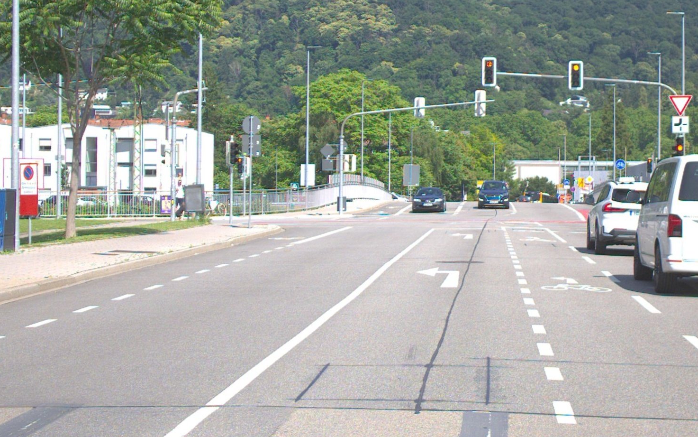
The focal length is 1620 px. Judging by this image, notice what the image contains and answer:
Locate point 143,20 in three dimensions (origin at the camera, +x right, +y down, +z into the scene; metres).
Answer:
(-4.84, -4.63, 38.16)

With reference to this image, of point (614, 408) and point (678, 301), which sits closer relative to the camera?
point (614, 408)

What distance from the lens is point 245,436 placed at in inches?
376

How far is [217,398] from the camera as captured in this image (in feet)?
37.3

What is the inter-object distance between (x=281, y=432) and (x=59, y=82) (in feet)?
99.5

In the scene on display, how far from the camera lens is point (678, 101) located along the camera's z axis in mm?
58395

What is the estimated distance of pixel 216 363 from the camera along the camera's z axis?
1353cm

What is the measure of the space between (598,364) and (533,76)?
46.6m

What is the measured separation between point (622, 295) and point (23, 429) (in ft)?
44.2

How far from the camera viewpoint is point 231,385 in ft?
39.5

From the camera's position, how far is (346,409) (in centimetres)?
1076

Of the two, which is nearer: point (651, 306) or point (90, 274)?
point (651, 306)

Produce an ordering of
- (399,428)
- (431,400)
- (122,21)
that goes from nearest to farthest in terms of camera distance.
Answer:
(399,428) → (431,400) → (122,21)

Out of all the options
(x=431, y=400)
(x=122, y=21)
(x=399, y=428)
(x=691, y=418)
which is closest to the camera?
(x=399, y=428)

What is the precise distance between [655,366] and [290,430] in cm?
472

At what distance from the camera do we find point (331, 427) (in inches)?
395

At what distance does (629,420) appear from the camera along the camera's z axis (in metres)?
10.6

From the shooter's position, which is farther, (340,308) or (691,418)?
(340,308)

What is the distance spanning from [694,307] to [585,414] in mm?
10627

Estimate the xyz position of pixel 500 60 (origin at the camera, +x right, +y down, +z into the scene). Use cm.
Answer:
(551, -570, 5893)

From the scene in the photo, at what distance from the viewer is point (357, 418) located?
1035 centimetres

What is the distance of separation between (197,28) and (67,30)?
3687mm

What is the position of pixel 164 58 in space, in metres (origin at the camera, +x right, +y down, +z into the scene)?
(-4.41, -3.78, 38.68)
